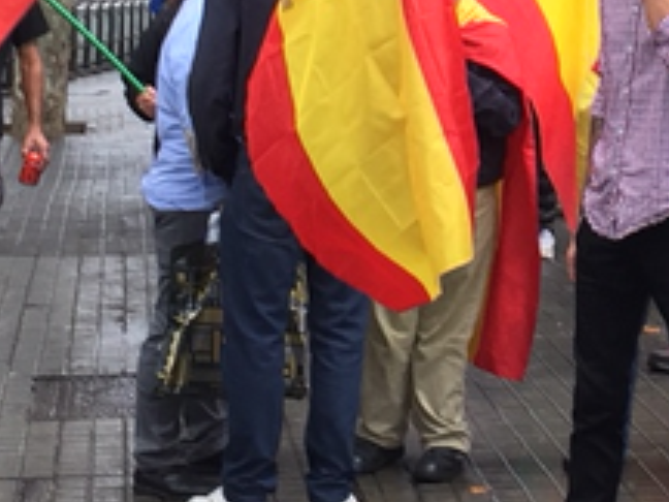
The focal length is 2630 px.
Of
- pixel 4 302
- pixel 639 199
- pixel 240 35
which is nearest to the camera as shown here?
pixel 639 199

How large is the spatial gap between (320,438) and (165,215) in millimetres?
1131

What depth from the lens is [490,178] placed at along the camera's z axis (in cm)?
850

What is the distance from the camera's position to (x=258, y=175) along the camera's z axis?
280 inches

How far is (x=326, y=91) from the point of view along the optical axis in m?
6.94

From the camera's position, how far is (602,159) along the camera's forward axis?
20.4 ft

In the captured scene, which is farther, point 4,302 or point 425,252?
point 4,302

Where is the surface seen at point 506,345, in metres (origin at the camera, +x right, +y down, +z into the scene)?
(0.50, 0.28, 7.70)

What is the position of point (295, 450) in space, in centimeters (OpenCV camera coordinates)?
(-13, 67, 901)

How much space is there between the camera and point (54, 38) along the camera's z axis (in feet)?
79.8

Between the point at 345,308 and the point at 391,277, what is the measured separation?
2.51 feet

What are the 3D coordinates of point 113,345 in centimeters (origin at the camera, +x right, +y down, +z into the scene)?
(-94, 40, 1150)

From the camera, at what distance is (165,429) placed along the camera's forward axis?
833cm

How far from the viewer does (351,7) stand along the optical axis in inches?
271

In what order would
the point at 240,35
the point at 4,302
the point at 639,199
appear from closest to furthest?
the point at 639,199 → the point at 240,35 → the point at 4,302

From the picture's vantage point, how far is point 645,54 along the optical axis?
20.4 feet

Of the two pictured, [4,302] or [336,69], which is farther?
[4,302]

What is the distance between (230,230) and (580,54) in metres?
1.14

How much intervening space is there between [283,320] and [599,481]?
5.35 feet

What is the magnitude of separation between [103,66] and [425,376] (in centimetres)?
3227

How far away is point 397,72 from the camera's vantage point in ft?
22.6

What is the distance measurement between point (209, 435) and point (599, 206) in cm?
241
